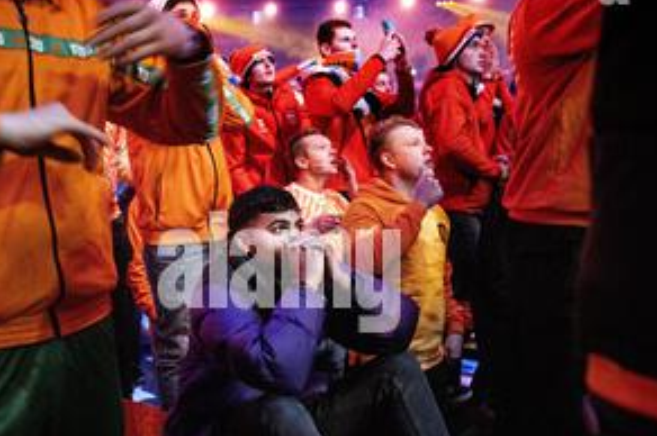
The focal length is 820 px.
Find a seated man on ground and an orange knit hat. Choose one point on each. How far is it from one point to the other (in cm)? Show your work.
Seated man on ground: at (320, 416), depth ≈ 220.7 cm
Orange knit hat: at (455, 39), depth ≈ 333.5 cm
Offset across the image ≈ 151.0 cm
Depth offset = 333.5 − 220.7 = 112.8 cm
Distance = √(offset across the image² + depth offset²) = √(151.0² + 112.8²) = 188.5 cm
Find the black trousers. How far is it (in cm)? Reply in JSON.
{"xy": [545, 398], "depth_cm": 191.0}
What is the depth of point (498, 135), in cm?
349.8
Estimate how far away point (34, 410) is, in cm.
137.5
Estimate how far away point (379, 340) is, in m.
2.197
